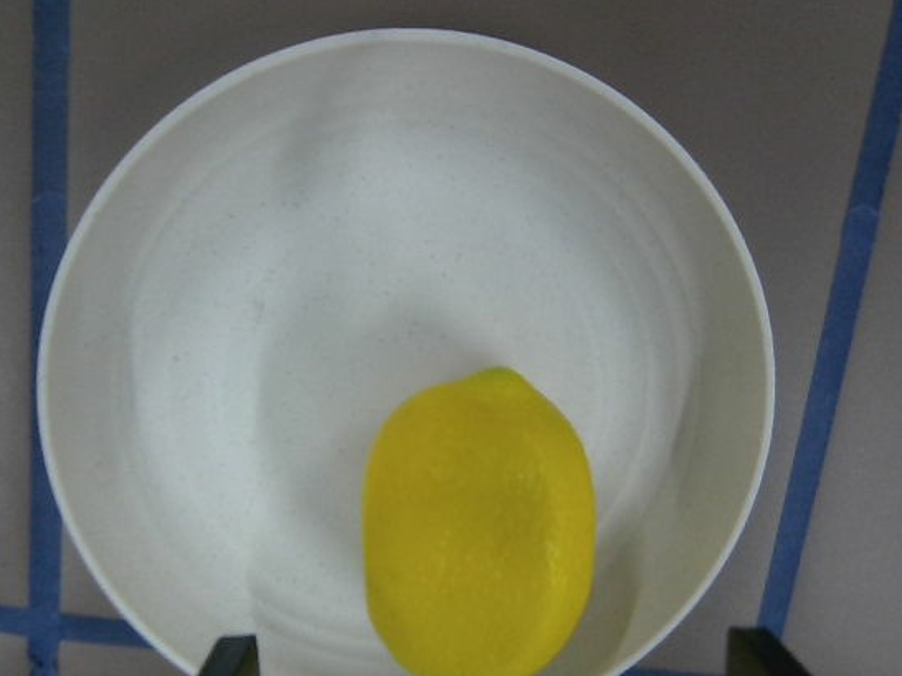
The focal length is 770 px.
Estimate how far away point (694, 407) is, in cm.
22.4
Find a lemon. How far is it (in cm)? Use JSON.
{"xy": [476, 529], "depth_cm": 18.1}
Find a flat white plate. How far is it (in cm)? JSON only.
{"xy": [230, 304], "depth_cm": 22.0}
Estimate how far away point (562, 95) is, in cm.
19.2
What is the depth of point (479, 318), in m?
0.224
